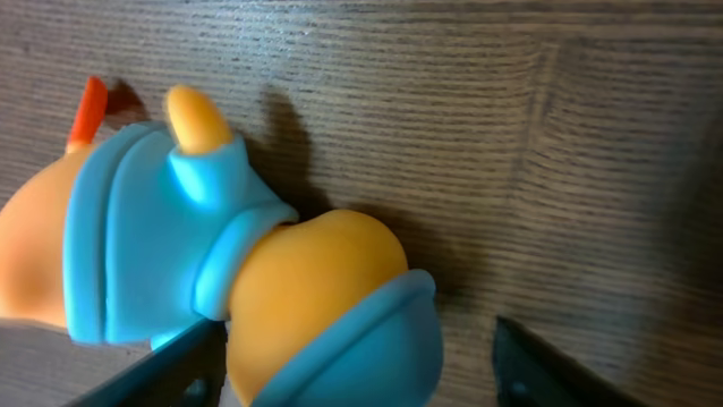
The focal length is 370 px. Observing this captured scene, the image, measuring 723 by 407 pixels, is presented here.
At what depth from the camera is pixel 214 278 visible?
7.9 cm

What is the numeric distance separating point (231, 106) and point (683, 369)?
14.0 centimetres

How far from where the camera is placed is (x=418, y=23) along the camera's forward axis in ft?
0.273

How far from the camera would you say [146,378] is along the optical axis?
0.062 metres

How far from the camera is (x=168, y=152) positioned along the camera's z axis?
0.265 feet

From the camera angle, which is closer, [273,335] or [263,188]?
[273,335]

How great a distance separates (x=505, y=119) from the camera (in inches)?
3.38

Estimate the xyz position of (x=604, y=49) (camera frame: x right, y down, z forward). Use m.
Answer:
(0.051, -0.033, 0.077)

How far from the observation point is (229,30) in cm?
9.4

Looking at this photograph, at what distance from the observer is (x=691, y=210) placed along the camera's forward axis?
3.27 inches

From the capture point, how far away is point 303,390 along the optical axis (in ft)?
0.208

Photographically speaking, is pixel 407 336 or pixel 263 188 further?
pixel 263 188

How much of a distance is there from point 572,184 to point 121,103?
12.6cm

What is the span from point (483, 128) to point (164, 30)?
0.087 metres

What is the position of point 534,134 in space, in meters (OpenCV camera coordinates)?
(0.040, -0.016, 0.086)

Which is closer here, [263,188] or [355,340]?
[355,340]

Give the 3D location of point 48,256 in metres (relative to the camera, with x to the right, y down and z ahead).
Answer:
(-0.062, 0.010, 0.072)

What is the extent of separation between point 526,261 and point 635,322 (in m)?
0.033

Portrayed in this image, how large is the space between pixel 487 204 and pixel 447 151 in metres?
0.017

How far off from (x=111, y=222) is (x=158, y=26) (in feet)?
0.189

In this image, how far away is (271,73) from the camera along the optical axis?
0.312ft
